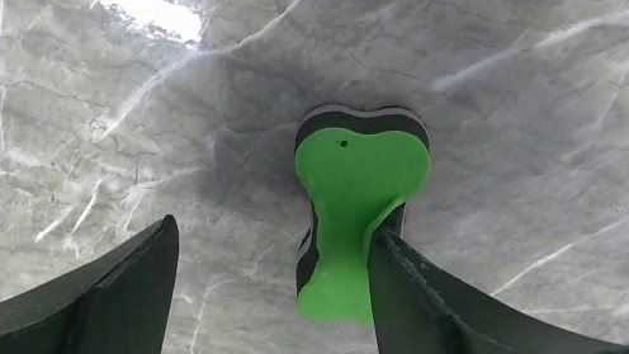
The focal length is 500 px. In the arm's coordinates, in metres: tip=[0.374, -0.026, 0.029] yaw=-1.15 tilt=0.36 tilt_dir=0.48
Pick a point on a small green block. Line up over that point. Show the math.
Small green block: at (355, 203)
Where the gripper would land: (276, 198)
Offset right in the picture ≈ 0.024 m
Offset up in the picture ≈ 0.014 m
Picture right, in the arm's axes = (cos(yaw), sin(yaw)) = (cos(-1.15), sin(-1.15)) = (0.408, -0.913)
Picture up, in the arm's axes = (-sin(yaw), cos(yaw)) = (0.913, 0.408)
Move = offset right * picture right + offset up * picture up = 0.024 * (0.408, -0.913) + 0.014 * (0.913, 0.408) = (0.023, -0.016) m
Goal = tip + move = (0.374, -0.026) + (0.023, -0.016) = (0.397, -0.042) m
Length of the move = sqrt(0.023^2 + (-0.016)^2) = 0.028 m
Lined up already (within 0.02 m)? 0.028 >= 0.02, so no
